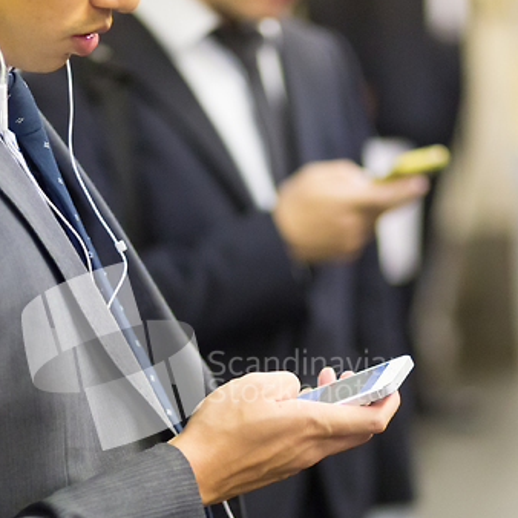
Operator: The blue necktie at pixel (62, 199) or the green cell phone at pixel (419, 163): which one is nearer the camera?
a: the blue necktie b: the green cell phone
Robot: a: the blue necktie
